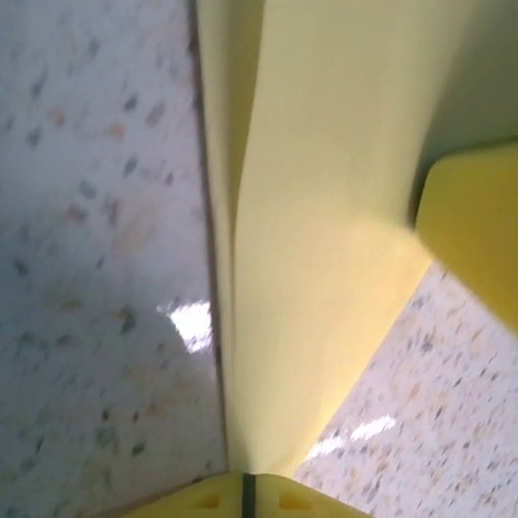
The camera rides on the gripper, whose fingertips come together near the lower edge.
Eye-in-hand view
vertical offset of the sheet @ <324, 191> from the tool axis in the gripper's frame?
up: 5.3 cm
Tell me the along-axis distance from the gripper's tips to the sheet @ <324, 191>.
1.2 cm
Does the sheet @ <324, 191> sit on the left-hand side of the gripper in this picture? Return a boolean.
false
